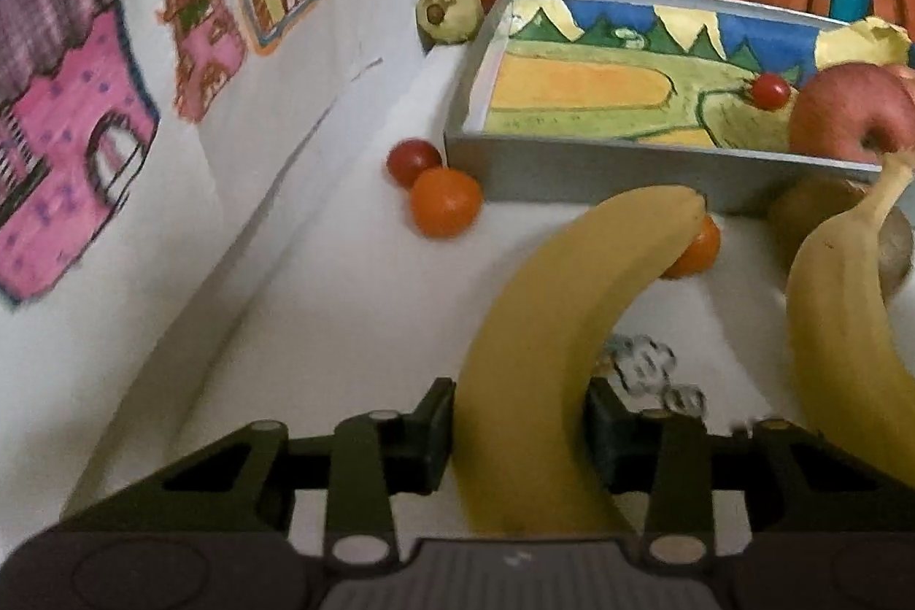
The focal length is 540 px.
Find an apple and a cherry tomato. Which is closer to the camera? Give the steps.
Apple: pixel (852, 112), depth ≈ 20.5 cm
Cherry tomato: pixel (414, 155), depth ≈ 24.5 cm
Depths: 20.5 < 24.5
Closer: apple
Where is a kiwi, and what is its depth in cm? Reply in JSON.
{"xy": [812, 201], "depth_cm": 19.5}
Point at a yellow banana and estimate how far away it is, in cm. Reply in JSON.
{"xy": [861, 399], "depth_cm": 12.9}
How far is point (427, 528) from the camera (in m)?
0.140
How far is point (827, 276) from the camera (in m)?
0.154
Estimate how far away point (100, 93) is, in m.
0.110
